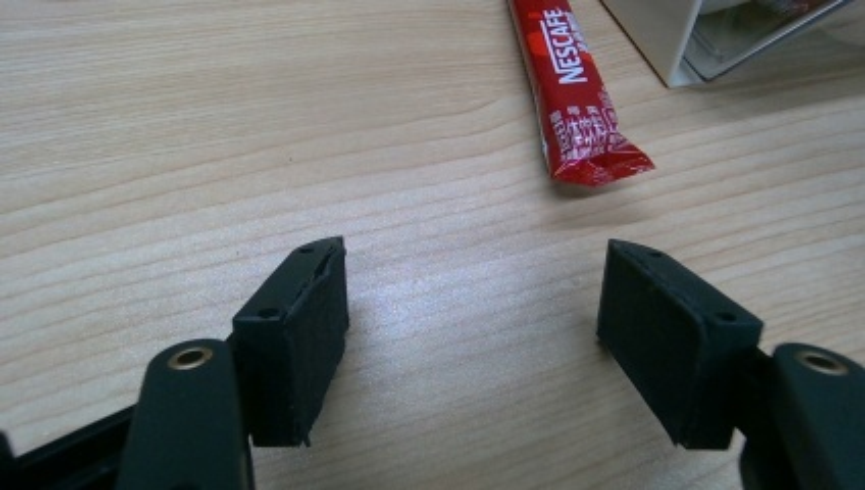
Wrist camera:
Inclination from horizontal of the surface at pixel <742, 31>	78°
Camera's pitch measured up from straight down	30°
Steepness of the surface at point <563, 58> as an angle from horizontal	6°
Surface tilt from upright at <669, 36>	1°
